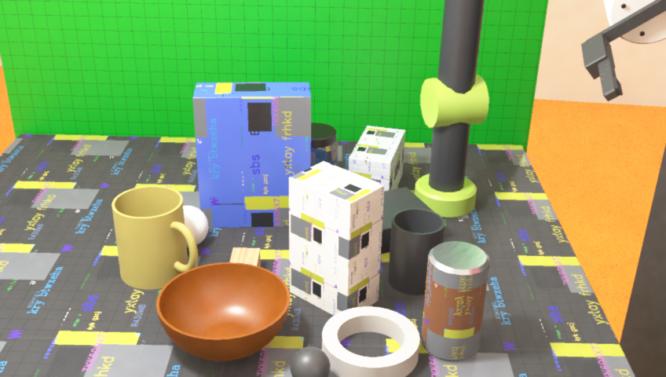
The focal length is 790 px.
Camera-to-mug at pixel [413, 248] range? Round it. Spell it out.
ninety-six centimetres
Camera-to-box at pixel [334, 237] range? Round it. Spell it out.
ninety centimetres
Camera-to-surface at [391, 36] range? Round it. Spell it out.
one hundred thirty-three centimetres
